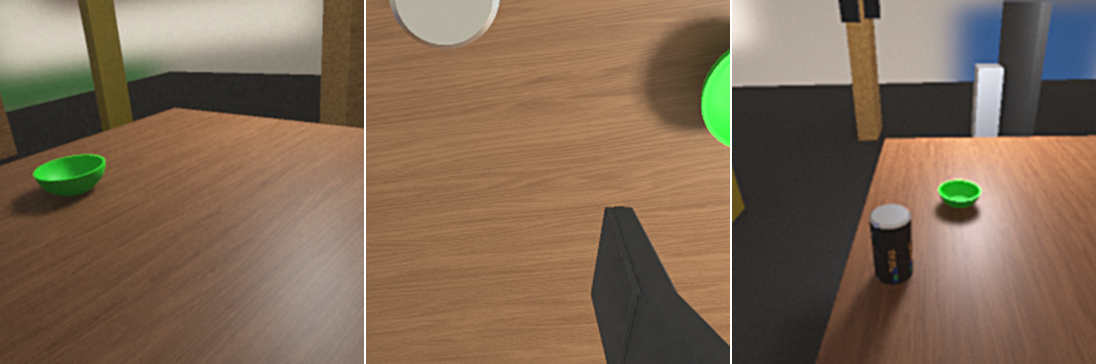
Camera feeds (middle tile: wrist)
Prompt: Which sits closer to the camera, the surface at (558, 22) or the surface at (570, 229), in this frame?
Response: surface at (558, 22)

Prompt: Looking at this photo, what's the depth of the surface at (471, 65), in millimetres? Number only.
Response: 512

Prompt: Give me the direct distance from the surface at (715, 321) to the surface at (381, 148). [millimetres] Number only.
Response: 386

